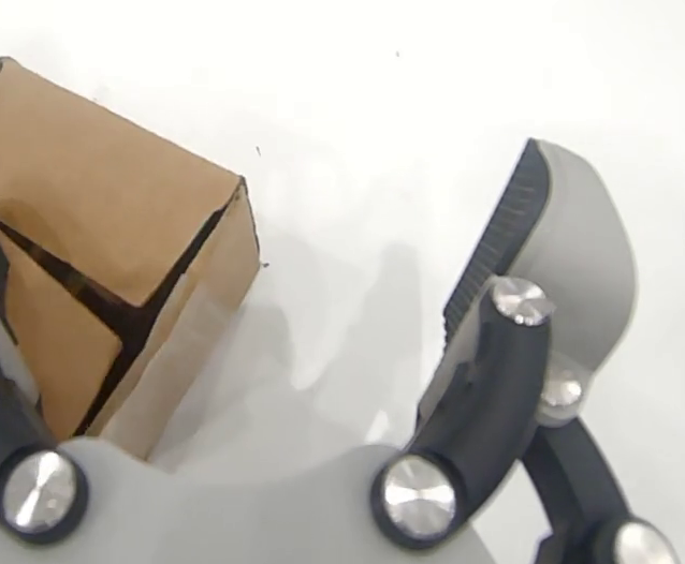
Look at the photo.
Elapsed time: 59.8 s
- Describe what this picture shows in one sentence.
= A robot gripper with grey and black fingers is open over a white surface, with a brown cardboard box by its left finger.
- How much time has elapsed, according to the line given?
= The elapsed time is 59.8 seconds.
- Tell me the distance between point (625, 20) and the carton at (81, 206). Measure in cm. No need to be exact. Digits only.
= 25
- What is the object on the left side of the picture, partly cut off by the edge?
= It is a cardboard box.
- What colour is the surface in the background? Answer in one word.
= White
